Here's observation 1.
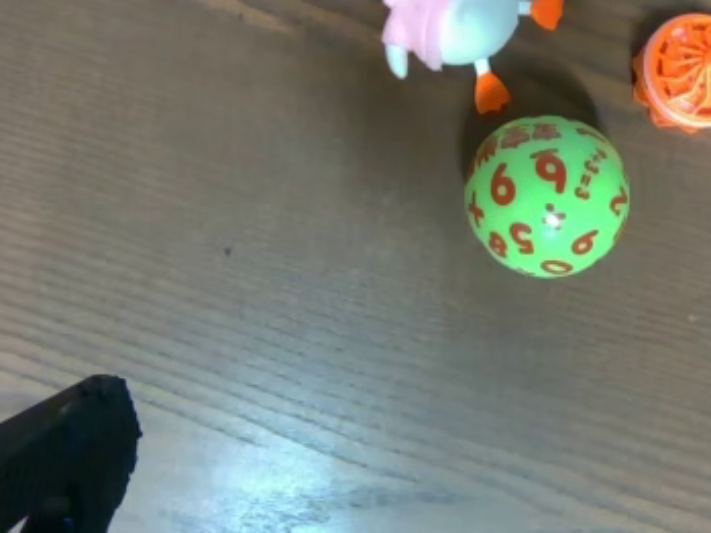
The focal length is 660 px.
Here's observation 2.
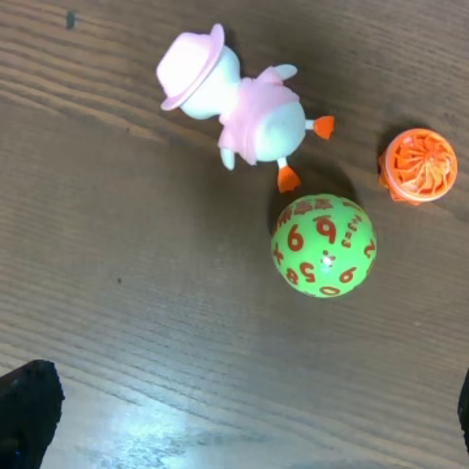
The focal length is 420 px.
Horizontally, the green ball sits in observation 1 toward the right.
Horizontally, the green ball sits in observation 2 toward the right.
